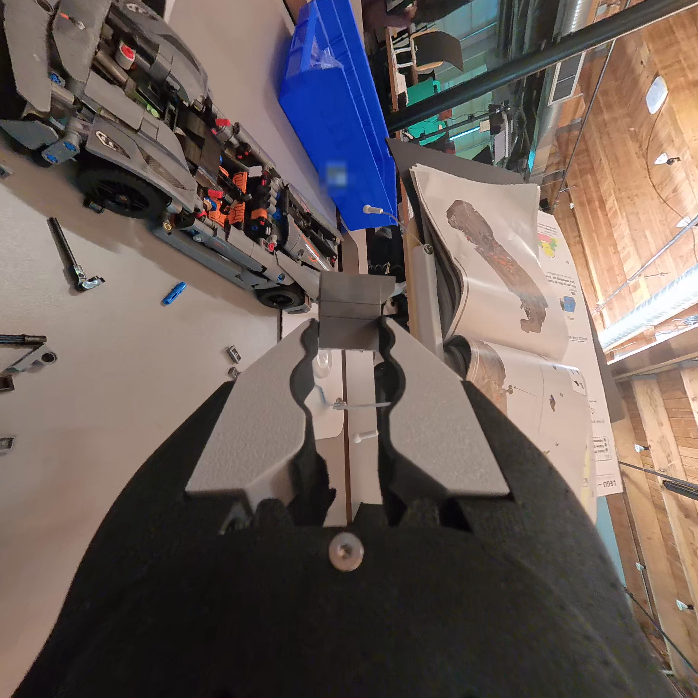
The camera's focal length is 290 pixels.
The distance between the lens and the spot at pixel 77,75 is 14.4 cm.
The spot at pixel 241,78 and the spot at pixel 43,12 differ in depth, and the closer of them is the spot at pixel 43,12.
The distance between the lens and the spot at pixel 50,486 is 15.0 cm.
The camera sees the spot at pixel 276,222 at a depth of 27.0 cm.
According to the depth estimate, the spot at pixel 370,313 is 14.7 cm from the camera.
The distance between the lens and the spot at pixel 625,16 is 70.9 cm.
